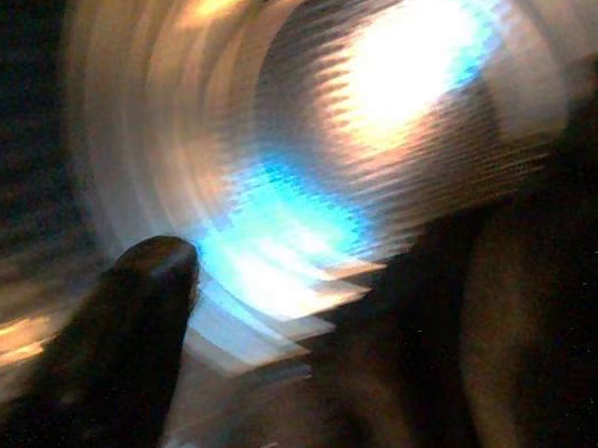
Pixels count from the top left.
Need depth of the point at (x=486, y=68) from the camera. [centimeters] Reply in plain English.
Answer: That's 43.4 cm.
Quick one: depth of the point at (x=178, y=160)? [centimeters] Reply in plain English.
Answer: About 50.5 cm from the camera.
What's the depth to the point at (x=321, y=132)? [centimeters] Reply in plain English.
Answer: Estimated at 49.3 cm.
